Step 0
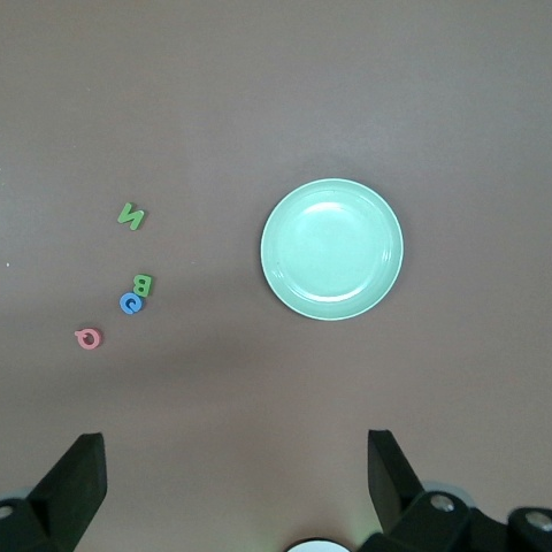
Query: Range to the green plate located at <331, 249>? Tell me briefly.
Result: Estimated at 64 centimetres.
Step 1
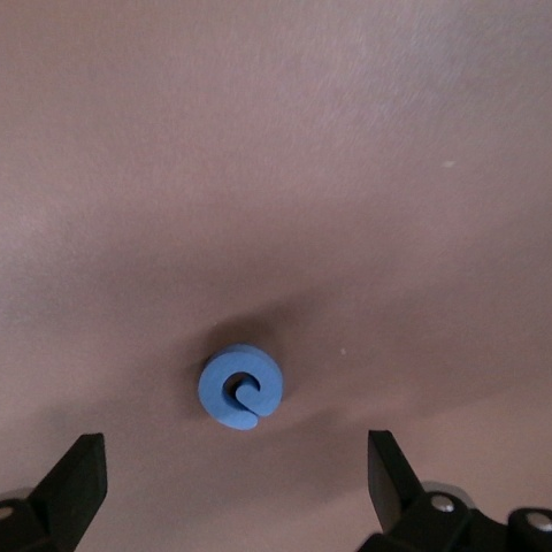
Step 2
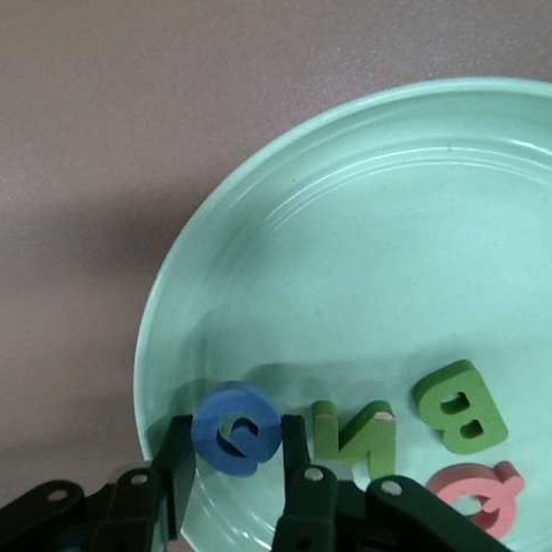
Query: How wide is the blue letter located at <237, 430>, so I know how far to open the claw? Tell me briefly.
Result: 3 centimetres or so.
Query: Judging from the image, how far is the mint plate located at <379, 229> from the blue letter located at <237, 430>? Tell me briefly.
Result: ~8 centimetres
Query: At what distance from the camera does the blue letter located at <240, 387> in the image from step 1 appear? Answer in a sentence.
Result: I'd say 17 centimetres.
